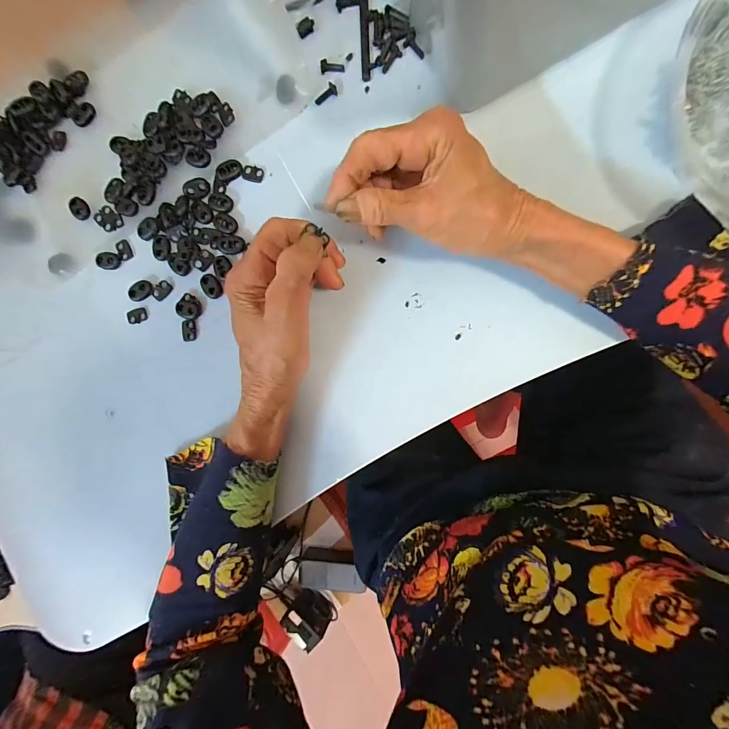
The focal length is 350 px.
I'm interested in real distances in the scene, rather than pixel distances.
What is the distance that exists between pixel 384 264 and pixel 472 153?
0.101m

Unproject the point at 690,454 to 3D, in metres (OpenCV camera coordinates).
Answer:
(0.312, 0.086, 0.338)

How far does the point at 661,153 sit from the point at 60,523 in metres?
0.634

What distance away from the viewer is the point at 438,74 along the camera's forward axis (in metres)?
0.270

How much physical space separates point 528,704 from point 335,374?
22.9 centimetres

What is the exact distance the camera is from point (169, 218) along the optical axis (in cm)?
29.8

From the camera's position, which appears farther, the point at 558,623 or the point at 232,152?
the point at 232,152

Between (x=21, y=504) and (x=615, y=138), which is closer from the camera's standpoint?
(x=615, y=138)

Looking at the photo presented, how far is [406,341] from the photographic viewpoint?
283mm

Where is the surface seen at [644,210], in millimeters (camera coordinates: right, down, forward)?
(197, -108, 248)

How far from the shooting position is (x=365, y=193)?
8.25 inches

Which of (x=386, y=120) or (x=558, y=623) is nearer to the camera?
(x=558, y=623)

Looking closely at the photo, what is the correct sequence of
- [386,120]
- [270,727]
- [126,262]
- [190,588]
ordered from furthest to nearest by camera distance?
[126,262] → [386,120] → [190,588] → [270,727]

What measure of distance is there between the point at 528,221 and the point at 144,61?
36.1cm

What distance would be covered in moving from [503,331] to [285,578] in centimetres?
70.1

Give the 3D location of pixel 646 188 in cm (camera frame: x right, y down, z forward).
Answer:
(19.8, -12.3, 24.8)

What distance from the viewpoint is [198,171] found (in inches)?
11.57

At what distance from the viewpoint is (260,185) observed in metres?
0.295

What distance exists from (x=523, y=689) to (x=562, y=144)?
13.95 inches

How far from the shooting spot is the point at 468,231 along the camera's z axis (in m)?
0.206

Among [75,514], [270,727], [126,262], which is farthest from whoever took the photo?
[75,514]

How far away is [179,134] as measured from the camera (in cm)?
28.9

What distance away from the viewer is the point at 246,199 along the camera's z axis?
29.8 centimetres
